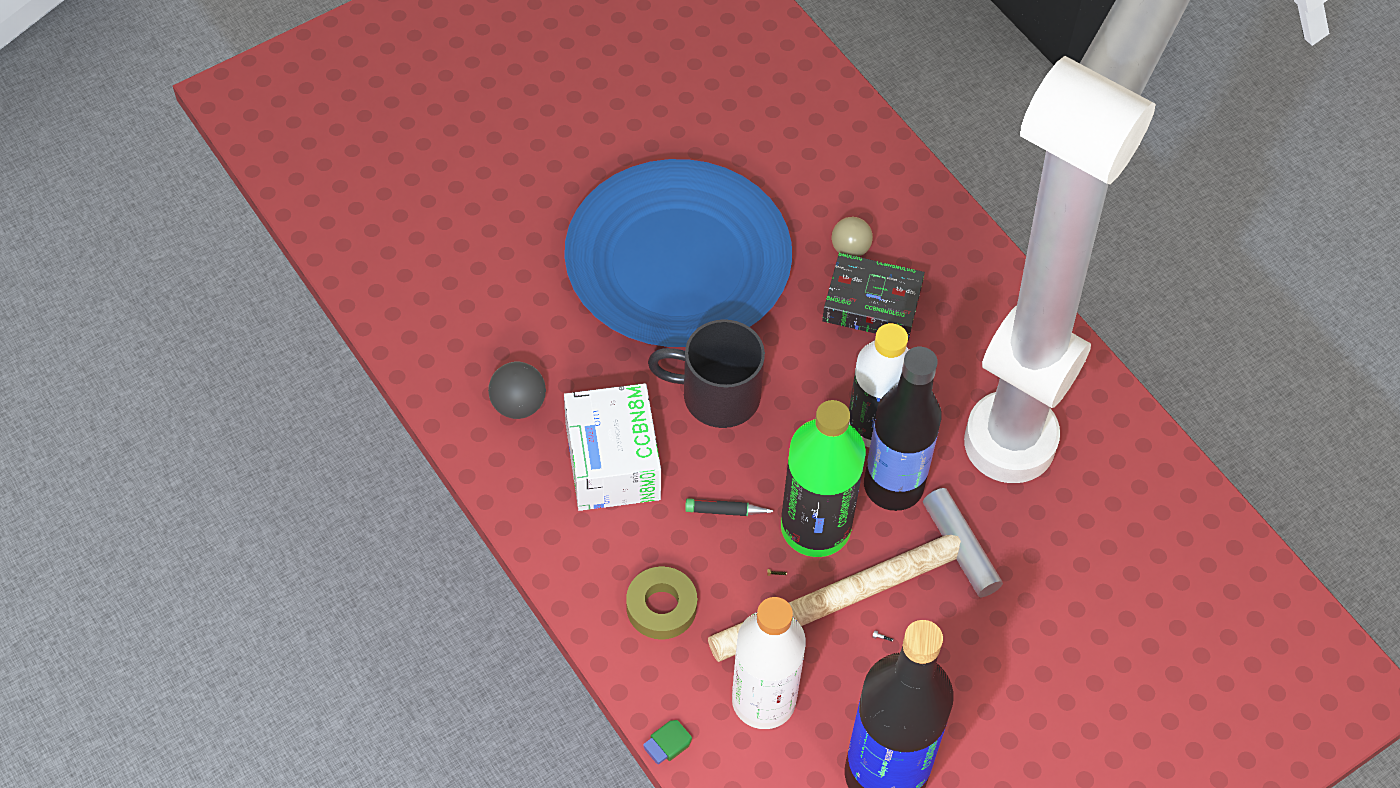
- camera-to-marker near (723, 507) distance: 2.04 meters.
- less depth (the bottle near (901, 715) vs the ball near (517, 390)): The bottle.
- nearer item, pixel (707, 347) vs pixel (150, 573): Pixel (707, 347).
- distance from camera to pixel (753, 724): 1.93 meters.
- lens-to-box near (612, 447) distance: 2.01 meters.
